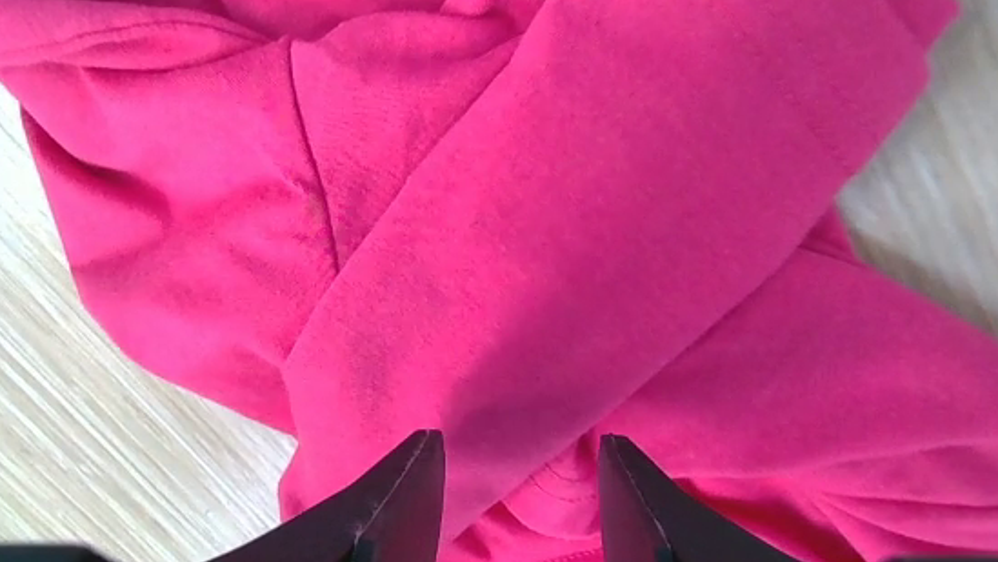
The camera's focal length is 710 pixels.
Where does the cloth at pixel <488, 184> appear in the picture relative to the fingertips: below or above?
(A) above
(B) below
(A)
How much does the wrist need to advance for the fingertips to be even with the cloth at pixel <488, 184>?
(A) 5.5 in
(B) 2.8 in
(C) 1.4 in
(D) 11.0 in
(C)
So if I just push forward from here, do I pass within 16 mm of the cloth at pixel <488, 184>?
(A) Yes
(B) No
(B)
